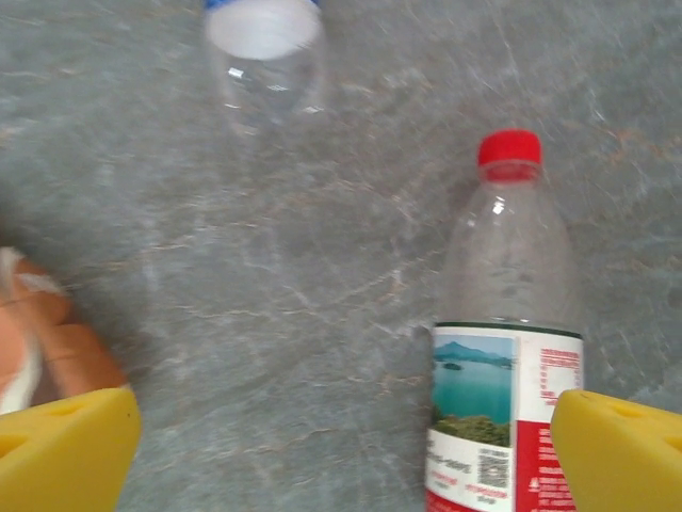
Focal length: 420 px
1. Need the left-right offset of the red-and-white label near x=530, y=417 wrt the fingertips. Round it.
Compared with the fingertips, the red-and-white label near x=530, y=417 sits off to the side by 7 centimetres right.
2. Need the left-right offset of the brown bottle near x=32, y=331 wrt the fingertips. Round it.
Compared with the fingertips, the brown bottle near x=32, y=331 sits off to the side by 13 centimetres left.
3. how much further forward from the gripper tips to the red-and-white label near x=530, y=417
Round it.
The forward distance from the fingertips along the approach axis to the red-and-white label near x=530, y=417 is 5 centimetres.
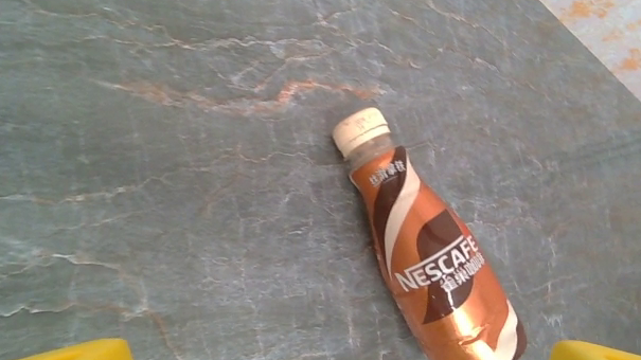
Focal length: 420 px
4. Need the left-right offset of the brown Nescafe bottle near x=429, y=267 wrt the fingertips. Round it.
Compared with the fingertips, the brown Nescafe bottle near x=429, y=267 sits off to the side by 5 centimetres right.
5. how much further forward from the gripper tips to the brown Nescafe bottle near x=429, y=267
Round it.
The forward distance from the fingertips along the approach axis to the brown Nescafe bottle near x=429, y=267 is 12 centimetres.
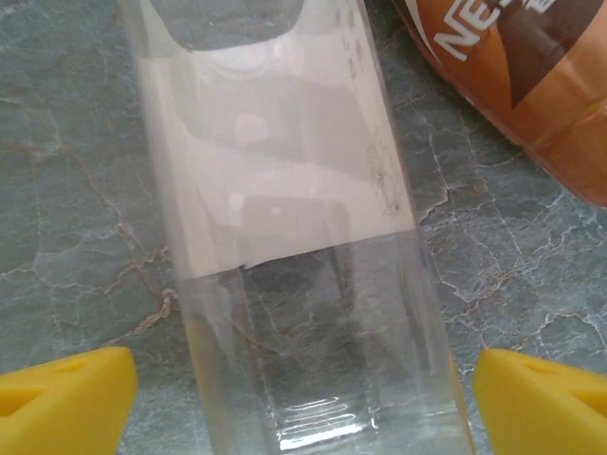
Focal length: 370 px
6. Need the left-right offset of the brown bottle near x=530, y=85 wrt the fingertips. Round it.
Compared with the fingertips, the brown bottle near x=530, y=85 sits off to the side by 6 centimetres right.
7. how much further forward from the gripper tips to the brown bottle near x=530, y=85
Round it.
The forward distance from the fingertips along the approach axis to the brown bottle near x=530, y=85 is 3 centimetres.
